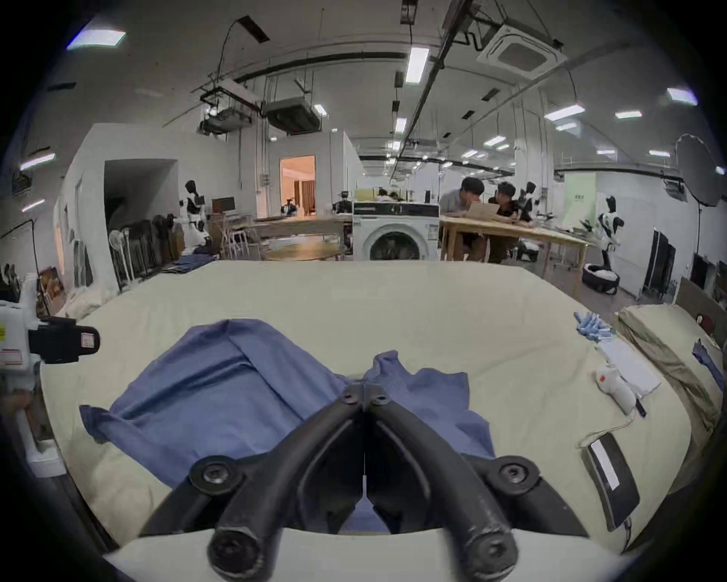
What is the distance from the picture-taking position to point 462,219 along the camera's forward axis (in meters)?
1.572

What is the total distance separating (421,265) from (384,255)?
574 millimetres

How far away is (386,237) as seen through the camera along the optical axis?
1.412 metres

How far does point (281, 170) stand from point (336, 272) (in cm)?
637.1

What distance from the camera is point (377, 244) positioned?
144.2 cm

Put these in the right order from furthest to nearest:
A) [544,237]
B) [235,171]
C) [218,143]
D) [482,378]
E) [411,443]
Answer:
[235,171], [218,143], [544,237], [482,378], [411,443]

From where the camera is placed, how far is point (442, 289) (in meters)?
0.648

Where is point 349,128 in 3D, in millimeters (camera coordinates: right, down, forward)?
(-512, -6050, 6528)

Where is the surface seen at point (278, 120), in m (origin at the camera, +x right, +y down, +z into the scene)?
(-2.113, -4.216, 3.964)

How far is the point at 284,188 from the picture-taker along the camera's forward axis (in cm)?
585.1

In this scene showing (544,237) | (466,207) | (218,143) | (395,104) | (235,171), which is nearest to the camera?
(544,237)

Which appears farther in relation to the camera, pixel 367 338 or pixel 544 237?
pixel 544 237

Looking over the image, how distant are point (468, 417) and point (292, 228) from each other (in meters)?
1.584

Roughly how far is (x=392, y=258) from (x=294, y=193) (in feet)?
19.431

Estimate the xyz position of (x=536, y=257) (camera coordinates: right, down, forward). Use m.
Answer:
(3.263, -0.640, 3.181)

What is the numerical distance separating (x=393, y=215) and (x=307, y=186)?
18.973 ft

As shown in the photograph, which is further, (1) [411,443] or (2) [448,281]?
(2) [448,281]

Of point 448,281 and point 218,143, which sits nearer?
point 448,281

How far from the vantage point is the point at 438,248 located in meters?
1.418

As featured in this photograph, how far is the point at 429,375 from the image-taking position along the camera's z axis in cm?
29.7

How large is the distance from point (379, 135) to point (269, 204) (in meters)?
4.751

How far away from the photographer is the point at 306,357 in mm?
334

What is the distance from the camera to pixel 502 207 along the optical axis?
182.5cm
